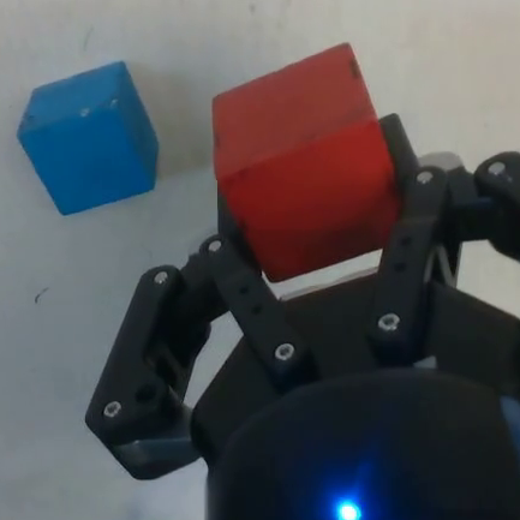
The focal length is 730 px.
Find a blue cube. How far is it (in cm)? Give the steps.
Location: (87, 133)
Edge pixels: (68, 79), (108, 202)
Apparent span = sqrt((108 - 68)**2 + (202 - 79)**2) = 129 px
Physical span ~ 6.5 cm
Depth = focal length * physical span / apparent span = 730 * 6.5 / 129 = 36.8 cm
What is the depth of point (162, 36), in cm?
36.0
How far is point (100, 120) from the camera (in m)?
0.33
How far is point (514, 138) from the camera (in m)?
0.40
